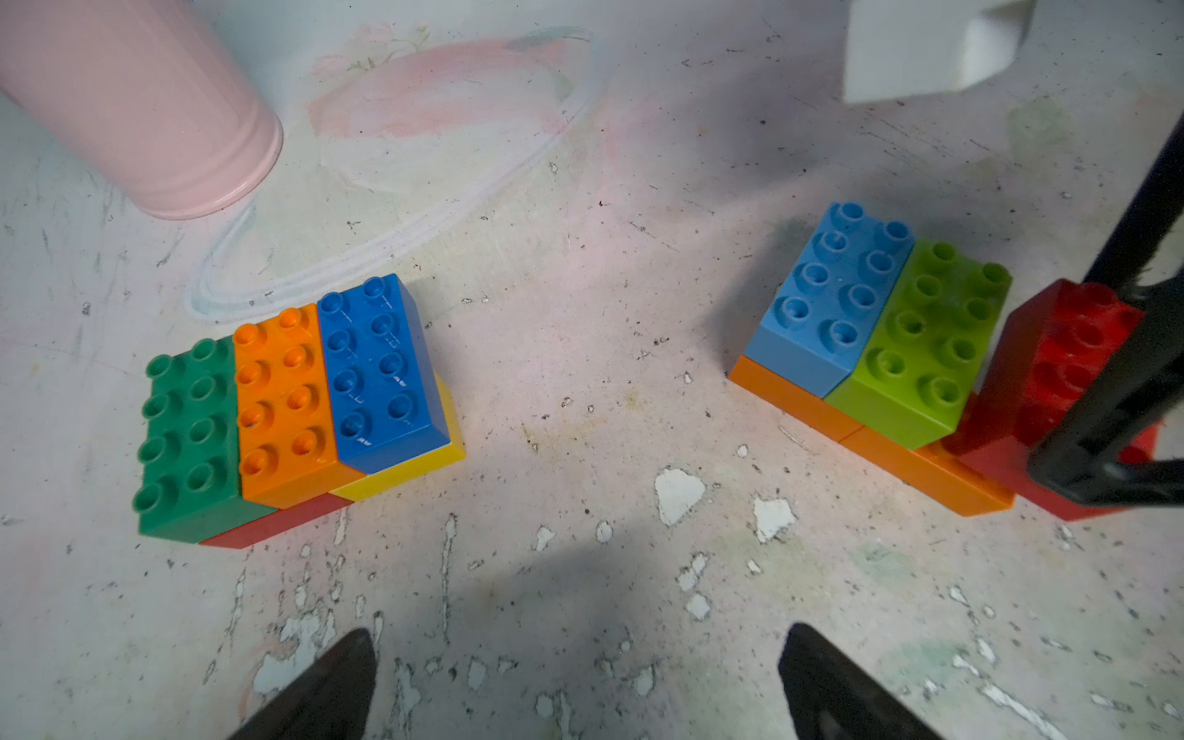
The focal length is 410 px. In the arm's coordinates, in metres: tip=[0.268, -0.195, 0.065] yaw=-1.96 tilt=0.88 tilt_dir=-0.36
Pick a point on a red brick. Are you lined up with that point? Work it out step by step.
Red brick: pixel (1065, 347)
Spot straight below the gripper: (585, 615)
Gap right in the image ≈ 0.145 m
Gap up in the image ≈ 0.069 m
Image right, in the arm's axes = (cos(yaw), sin(yaw)) = (cos(-1.96), sin(-1.96)) = (-0.379, -0.925)
Image up, in the arm's axes = (-sin(yaw), cos(yaw)) = (0.925, -0.379)
Move = gap right * image right + gap up * image up = 0.145 * (-0.379, -0.925) + 0.069 * (0.925, -0.379) = (0.009, -0.160) m
Goal = tip + move = (0.268, -0.195) + (0.009, -0.160) = (0.277, -0.355) m
Length of the move = sqrt(0.009^2 + (-0.160)^2) = 0.160 m
Lined up (within 0.02 m)? 0.160 >= 0.02, so no
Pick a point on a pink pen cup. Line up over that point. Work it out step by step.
Pink pen cup: pixel (141, 110)
Spot straight below the gripper: (585, 615)
Gap right in the image ≈ -0.201 m
Gap up in the image ≈ 0.198 m
Image right, in the arm's axes = (cos(yaw), sin(yaw)) = (cos(-1.96), sin(-1.96)) = (-0.379, -0.925)
Image up, in the arm's axes = (-sin(yaw), cos(yaw)) = (0.925, -0.379)
Move = gap right * image right + gap up * image up = -0.201 * (-0.379, -0.925) + 0.198 * (0.925, -0.379) = (0.259, 0.111) m
Goal = tip + move = (0.268, -0.195) + (0.259, 0.111) = (0.527, -0.084) m
Length of the move = sqrt(0.259^2 + 0.111^2) = 0.282 m
Lined up to begin with (within 0.02 m)? 0.282 >= 0.02, so no
